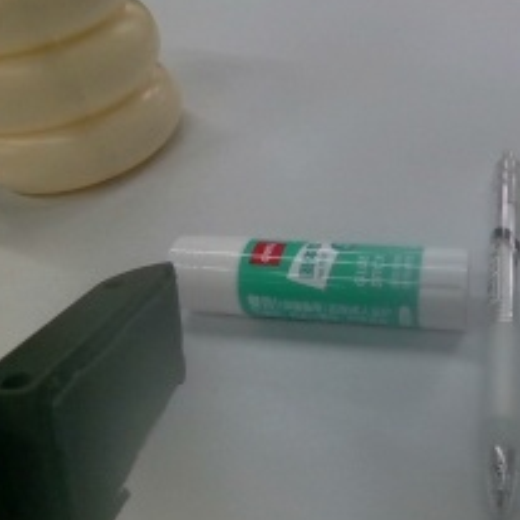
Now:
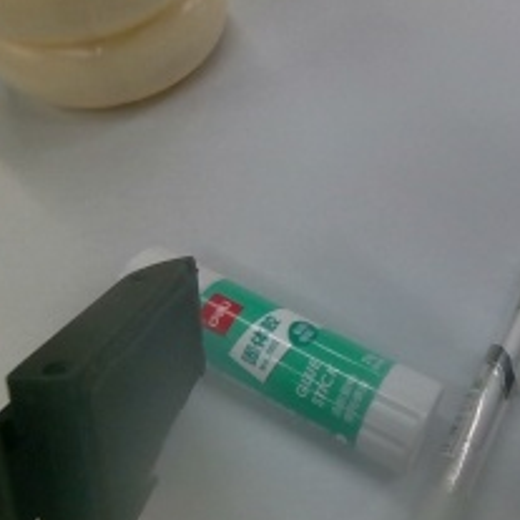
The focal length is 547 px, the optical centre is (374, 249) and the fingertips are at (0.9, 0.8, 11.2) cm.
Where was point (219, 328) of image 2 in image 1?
[272, 261]
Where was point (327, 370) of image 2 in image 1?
[376, 259]
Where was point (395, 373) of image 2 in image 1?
[428, 251]
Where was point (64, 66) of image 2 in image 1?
[57, 147]
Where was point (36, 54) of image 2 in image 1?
[31, 141]
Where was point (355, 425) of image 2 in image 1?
[414, 290]
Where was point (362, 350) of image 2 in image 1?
[393, 246]
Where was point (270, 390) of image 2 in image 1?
[331, 294]
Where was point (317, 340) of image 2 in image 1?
[357, 246]
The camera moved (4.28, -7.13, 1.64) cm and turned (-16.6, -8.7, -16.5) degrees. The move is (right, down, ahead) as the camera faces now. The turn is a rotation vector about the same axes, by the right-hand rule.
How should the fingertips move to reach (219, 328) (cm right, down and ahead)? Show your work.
Same point in image 1: (272, 261)
Lens distortion: small
Without the rotation = (272, 261) rotated by (16.6, 8.7, 16.5) degrees = (377, 83)
Shift in y = 83 − 328 = -245 px
Pixels from centre = 83 − 249 = -166 px
Depth = (focal length × move down − pixels from centre × move ahead) ÷ shift = (547 × (-7.13) − (-166) × 1.64) ÷ (-245) = (-3900.11 − (-272.24)) ÷ (-245) = -3627.87 ÷ (-245) = 14.8 cm
Right of the camera = (x − centre x) × depth ÷ focal length = (219 − 374) × 14.8 ÷ 547 = -4.2 cm
Down from the camera = (y − centre y) × depth ÷ focal length = (328 − 249) × 14.8 ÷ 547 = 2.1 cm
Offset = (right, down, depth) − fingertips = (-4.2, 2.1, 14.8) − (0.9, 0.8, 11.2) = (-5.1, 1.3, 3.6) cm
Between the fingers? no
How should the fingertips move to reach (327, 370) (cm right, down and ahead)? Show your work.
Same point in image 1: (376, 259)
Lens distortion: small
Without the rotation = (376, 259) rotated by (16.6, 8.7, 16.5) degrees = (481, 110)
Shift in y = 110 − 370 = -260 px
Pixels from centre = 110 − 249 = -139 px
Depth = (focal length × move down − pixels from centre × move ahead) ÷ shift = (547 × (-7.13) − (-139) × 1.64) ÷ (-260) = (-3900.11 − (-227.96)) ÷ (-260) = -3672.15 ÷ (-260) = 14.1 cm
Right of the camera = (x − centre x) × depth ÷ focal length = (327 − 374) × 14.1 ÷ 547 = -1.2 cm
Down from the camera = (y − centre y) × depth ÷ focal length = (370 − 249) × 14.1 ÷ 547 = 3.1 cm
Offset = (right, down, depth) − fingertips = (-1.2, 3.1, 14.1) − (0.9, 0.8, 11.2) = (-2.1, 2.3, 2.9) cm
Between the fingers? no
